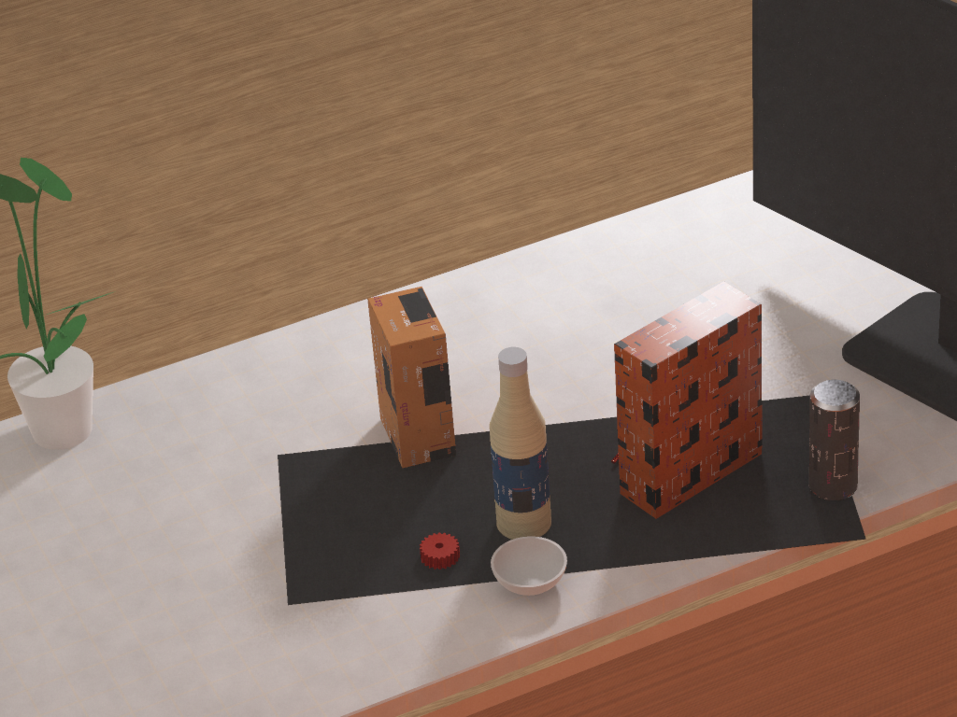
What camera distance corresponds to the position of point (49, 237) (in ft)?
16.594

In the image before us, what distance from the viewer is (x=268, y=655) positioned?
2924 mm

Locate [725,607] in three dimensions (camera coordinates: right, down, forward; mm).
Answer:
(224, 226, 2542)

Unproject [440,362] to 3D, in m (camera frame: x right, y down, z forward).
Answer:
(-0.042, 0.005, 3.079)

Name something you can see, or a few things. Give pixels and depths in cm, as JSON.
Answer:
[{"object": "box", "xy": [689, 399], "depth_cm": 299.6}, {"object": "can", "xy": [834, 440], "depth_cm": 300.3}]

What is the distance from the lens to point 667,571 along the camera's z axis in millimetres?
2988

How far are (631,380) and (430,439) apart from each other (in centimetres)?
28.2

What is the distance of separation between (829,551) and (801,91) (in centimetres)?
121.8

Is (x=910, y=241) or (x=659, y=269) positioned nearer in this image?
(x=910, y=241)

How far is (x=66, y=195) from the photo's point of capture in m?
3.091

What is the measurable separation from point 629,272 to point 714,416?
0.425 m

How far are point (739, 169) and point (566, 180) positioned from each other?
31.5 centimetres

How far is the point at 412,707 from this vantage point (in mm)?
2883

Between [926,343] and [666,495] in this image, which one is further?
[926,343]

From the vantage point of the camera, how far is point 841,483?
3041 millimetres

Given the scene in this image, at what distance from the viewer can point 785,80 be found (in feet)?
10.575

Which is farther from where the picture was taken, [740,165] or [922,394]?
[740,165]

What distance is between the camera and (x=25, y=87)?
17.961 ft
